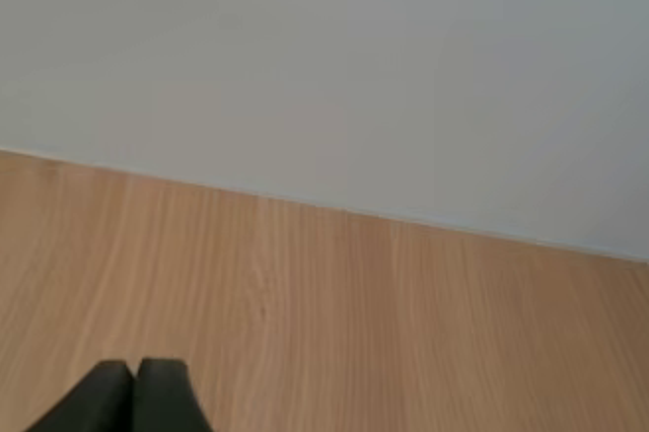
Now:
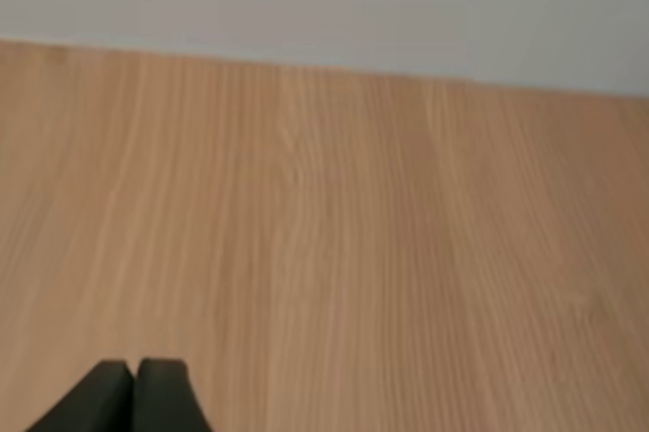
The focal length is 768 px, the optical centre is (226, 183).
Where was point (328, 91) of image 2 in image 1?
[301, 227]
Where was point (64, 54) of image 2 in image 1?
[55, 168]
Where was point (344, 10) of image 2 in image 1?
[321, 153]
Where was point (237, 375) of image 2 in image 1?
out of view
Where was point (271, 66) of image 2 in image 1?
[249, 196]
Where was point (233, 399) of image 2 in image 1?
out of view
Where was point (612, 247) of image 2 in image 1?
[552, 408]
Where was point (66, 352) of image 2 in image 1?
out of view
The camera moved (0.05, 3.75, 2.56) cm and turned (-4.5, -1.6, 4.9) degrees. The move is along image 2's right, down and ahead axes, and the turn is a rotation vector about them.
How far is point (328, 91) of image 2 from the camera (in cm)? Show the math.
Match in image 1: (301, 227)
Lens distortion: small
Without the rotation = (301, 227) rotated by (4.5, 1.6, -4.9) degrees = (324, 159)
Shift in y = 159 - 91 = 68 px
Pixels from centre = 159 - 183 = -24 px
Depth = (focal length · move down - pixels from centre · move ahead) / shift = (768 · 3.75 - (-24) · 2.56) / 68 = (2880 - (-61.44)) / 68 = 2941.44 / 68 = 43.3 cm
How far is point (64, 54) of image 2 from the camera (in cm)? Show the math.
Match in image 1: (55, 168)
Lens distortion: small
Without the rotation = (55, 168) rotated by (4.5, 1.6, -4.9) degrees = (74, 122)
Shift in y = 122 - 54 = 68 px
Pixels from centre = 122 - 183 = -61 px
Depth = (focal length · move down - pixels from centre · move ahead) / shift = (768 · 3.75 - (-61) · 2.56) / 68 = (2880 - (-156.16)) / 68 = 3036.16 / 68 = 44.6 cm
